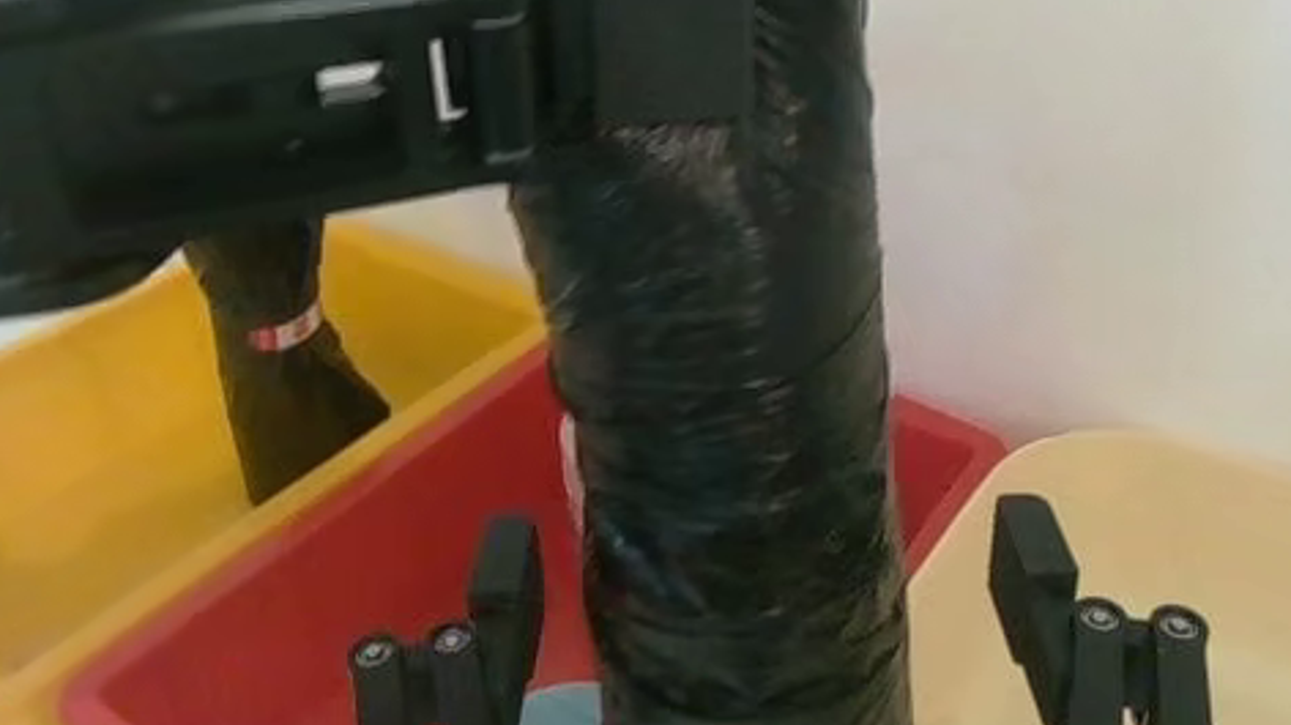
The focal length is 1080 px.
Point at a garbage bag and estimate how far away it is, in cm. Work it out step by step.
Position in the image: (704, 253)
Endpoints: (530, 257), (874, 213)
Apparent span = sqrt((874 - 530)**2 + (257 - 213)**2) = 347 px
Physical span ~ 4.3 cm
Distance from the camera = focal length * physical span / apparent span = 1080 * 4.3 / 347 = 13.4 cm
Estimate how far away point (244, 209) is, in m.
0.094
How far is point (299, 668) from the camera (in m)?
0.343
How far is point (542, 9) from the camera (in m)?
0.106
